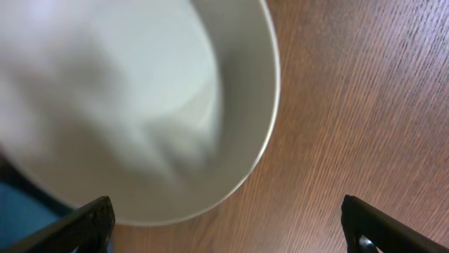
Are you pointing at the white bowl at x=139, y=78 closely enough that the miss is under 40 mm? Yes or no?
no
Along the viewing direction, how far away is the white bowl at x=139, y=78? Roughly is fine.
That's 178 mm.
